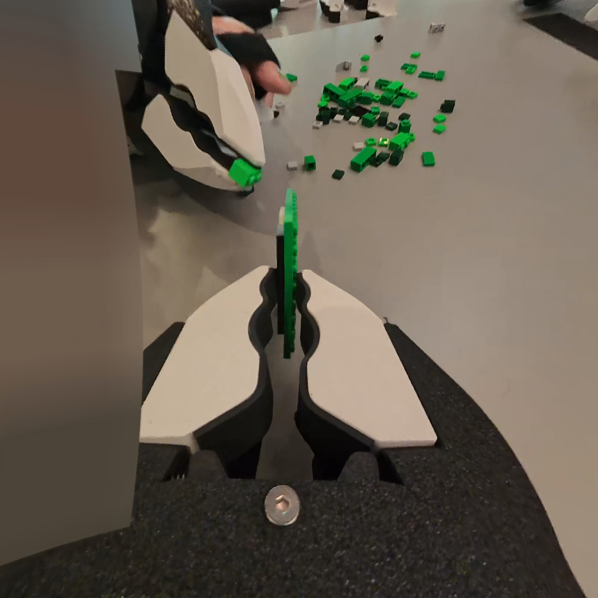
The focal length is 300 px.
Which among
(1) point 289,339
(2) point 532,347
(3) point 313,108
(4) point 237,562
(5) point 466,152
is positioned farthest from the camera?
(3) point 313,108

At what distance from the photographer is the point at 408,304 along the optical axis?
187 millimetres

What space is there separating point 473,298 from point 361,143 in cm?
17.0

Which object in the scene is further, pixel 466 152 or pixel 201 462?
pixel 466 152

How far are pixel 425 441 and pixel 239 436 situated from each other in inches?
1.57

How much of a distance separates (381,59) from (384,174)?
0.215 metres

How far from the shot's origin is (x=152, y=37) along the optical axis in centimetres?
16.3

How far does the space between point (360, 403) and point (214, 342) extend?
0.140 feet

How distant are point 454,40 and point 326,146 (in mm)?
257

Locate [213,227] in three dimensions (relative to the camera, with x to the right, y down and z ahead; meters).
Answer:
(-0.068, -0.056, 0.234)

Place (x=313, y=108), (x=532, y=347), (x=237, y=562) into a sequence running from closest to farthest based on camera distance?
(x=237, y=562)
(x=532, y=347)
(x=313, y=108)

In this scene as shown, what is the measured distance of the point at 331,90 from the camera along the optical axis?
31.4 cm

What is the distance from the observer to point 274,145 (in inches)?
11.29

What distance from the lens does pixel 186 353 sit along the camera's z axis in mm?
82

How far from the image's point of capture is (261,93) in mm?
191

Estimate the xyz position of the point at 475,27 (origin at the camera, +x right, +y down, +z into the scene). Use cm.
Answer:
(22.1, -34.3, 39.1)

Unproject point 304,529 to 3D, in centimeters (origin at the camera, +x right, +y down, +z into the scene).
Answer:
(0.1, 3.5, 4.7)

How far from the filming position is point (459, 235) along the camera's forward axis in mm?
213

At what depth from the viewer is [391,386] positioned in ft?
0.249

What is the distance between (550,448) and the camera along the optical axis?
5.64 inches

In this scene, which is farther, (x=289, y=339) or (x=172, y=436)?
(x=289, y=339)

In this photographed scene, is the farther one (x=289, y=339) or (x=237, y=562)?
(x=289, y=339)

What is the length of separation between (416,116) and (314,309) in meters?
0.285
